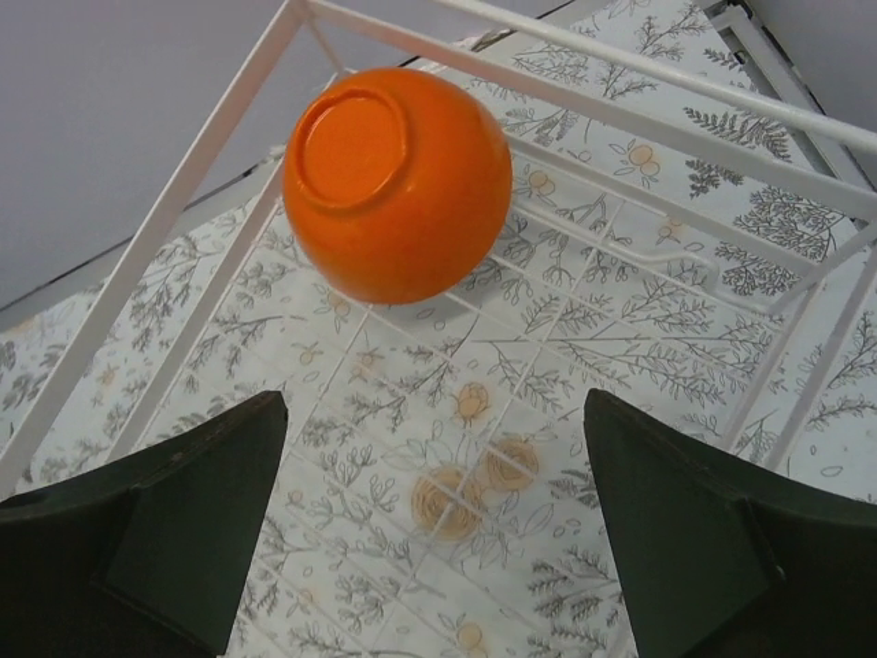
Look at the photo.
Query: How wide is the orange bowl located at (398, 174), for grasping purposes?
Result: About 0.101 metres
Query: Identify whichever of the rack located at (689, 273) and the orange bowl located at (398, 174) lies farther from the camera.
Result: The rack
